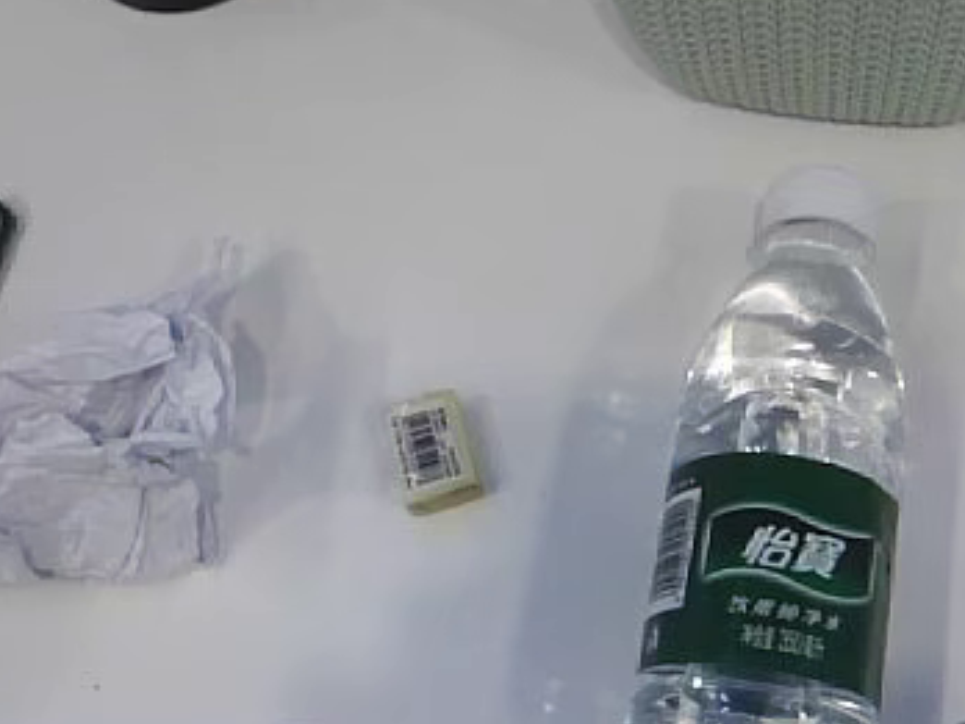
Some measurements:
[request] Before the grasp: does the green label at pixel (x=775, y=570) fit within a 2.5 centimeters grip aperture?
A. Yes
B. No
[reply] B
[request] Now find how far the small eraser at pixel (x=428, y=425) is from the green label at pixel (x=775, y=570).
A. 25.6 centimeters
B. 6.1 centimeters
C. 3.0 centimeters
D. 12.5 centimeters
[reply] D
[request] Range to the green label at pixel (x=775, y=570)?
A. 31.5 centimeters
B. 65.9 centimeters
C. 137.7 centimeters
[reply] A
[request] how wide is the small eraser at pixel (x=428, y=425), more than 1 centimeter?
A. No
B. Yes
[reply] B
